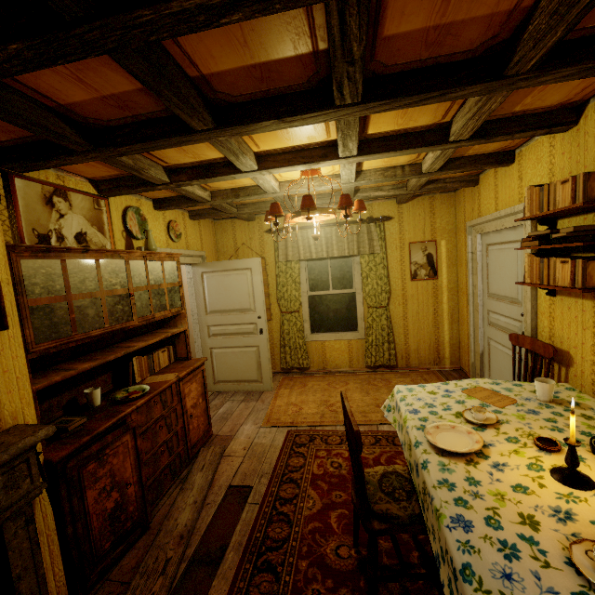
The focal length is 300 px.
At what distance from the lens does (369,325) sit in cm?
505

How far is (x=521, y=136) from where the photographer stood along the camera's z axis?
2.33m

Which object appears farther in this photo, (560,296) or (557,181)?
(560,296)

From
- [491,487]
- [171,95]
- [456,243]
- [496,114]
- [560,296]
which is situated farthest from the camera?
[456,243]

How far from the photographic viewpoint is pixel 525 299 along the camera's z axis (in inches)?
118

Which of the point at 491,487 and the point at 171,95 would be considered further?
the point at 171,95

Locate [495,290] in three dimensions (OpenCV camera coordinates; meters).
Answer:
(2.47, -0.09, 3.70)

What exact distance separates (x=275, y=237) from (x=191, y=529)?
4.05 meters

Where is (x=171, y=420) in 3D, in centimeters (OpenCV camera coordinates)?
(-120, 117, 283)

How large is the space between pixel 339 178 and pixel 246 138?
54.1 inches

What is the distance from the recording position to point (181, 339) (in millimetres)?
3484

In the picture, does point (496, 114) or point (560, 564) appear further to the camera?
point (496, 114)

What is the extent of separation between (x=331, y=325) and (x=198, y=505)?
136 inches

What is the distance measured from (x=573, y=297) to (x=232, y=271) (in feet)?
12.8

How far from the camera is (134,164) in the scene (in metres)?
2.30

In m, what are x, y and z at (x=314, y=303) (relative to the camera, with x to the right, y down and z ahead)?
(0.31, 0.11, 5.38)

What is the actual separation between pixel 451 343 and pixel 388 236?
6.80ft

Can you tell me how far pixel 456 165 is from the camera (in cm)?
311

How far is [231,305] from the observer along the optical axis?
4.63 meters

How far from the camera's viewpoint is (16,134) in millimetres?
1904

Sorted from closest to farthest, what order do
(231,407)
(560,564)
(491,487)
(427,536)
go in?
(560,564) < (491,487) < (427,536) < (231,407)

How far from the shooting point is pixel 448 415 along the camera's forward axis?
1972 millimetres

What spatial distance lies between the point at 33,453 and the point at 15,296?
87cm
